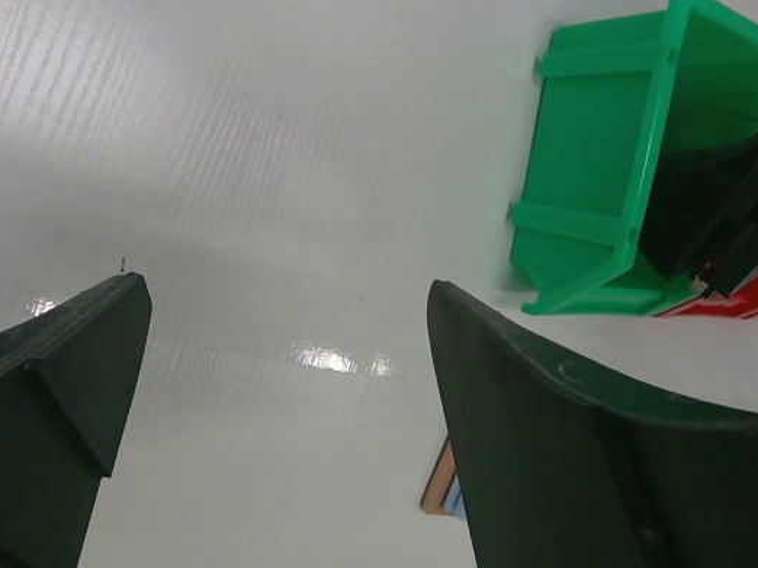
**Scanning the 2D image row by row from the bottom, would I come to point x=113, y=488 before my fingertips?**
Yes.

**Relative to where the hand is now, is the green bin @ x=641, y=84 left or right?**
Right.

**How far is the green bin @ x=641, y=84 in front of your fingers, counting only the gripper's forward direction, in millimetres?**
~156 millimetres.

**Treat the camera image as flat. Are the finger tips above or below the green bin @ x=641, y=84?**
Below.

